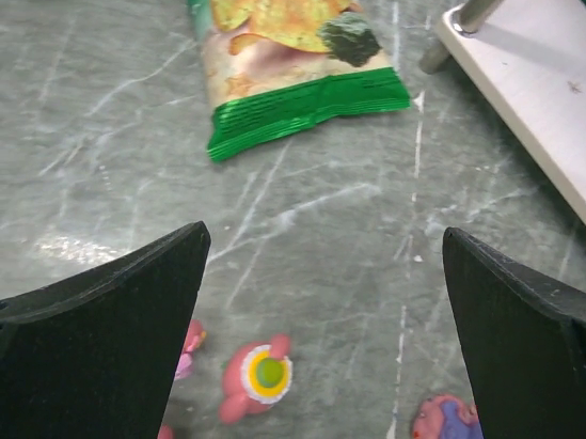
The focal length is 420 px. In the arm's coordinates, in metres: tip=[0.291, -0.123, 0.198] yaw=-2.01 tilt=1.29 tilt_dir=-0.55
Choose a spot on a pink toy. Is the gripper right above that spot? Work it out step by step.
Pink toy: at (257, 375)
Where the gripper would land: (244, 297)
Gap right in the image ~ 0.005 m
Gap up in the image ~ -0.052 m
Image right, in the arm's axes = (cos(yaw), sin(yaw)) = (cos(-2.01), sin(-2.01)) = (-0.425, -0.905)
Image up, in the arm's axes = (-sin(yaw), cos(yaw)) = (0.905, -0.425)
Move = gap right * image right + gap up * image up = 0.005 * (-0.425, -0.905) + (-0.052) * (0.905, -0.425) = (-0.049, 0.018) m
Target = tip + move = (0.291, -0.123) + (-0.049, 0.018) = (0.242, -0.105) m
Length of the move = sqrt((-0.049)**2 + 0.018**2) = 0.052 m
Lined up (within 0.02 m)? 0.052 >= 0.02, so no
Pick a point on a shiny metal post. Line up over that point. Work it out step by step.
Shiny metal post: at (475, 6)
Where the gripper would land: (244, 297)
Gap right in the image ~ 0.161 m
Gap up in the image ~ 0.243 m
Image right, in the arm's axes = (cos(yaw), sin(yaw)) = (cos(-2.01), sin(-2.01)) = (-0.425, -0.905)
Image up, in the arm's axes = (-sin(yaw), cos(yaw)) = (0.905, -0.425)
Move = gap right * image right + gap up * image up = 0.161 * (-0.425, -0.905) + 0.243 * (0.905, -0.425) = (0.151, -0.249) m
Target = tip + move = (0.291, -0.123) + (0.151, -0.249) = (0.442, -0.372) m
Length of the move = sqrt(0.151**2 + (-0.249)**2) = 0.291 m
Lined up already (within 0.02 m)? 0.291 >= 0.02, so no
